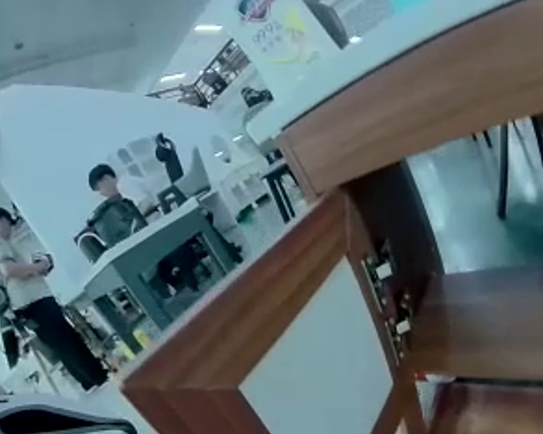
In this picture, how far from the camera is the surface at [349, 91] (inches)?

9.7

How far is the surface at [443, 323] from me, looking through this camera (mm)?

387

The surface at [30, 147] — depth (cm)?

252.5

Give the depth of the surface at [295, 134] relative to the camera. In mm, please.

287

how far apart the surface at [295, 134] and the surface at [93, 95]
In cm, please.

445.6

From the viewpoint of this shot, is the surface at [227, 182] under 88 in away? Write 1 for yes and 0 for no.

0

